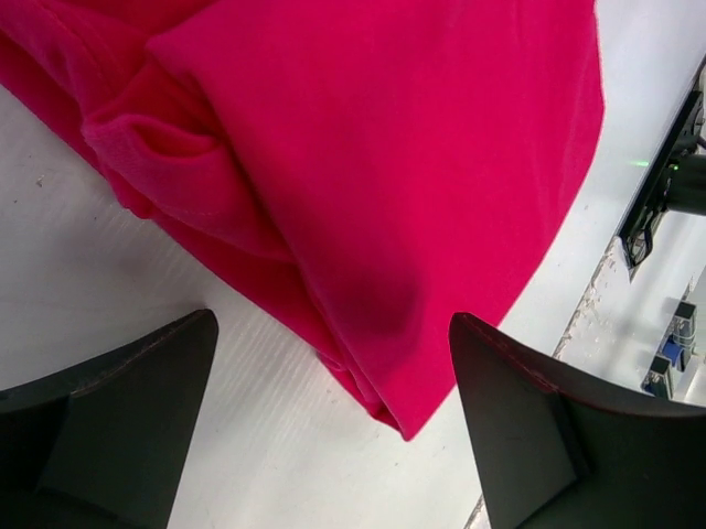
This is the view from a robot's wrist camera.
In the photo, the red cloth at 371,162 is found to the right of the gripper.
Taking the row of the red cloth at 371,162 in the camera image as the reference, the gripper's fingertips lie below it.
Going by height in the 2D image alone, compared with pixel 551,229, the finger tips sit lower.
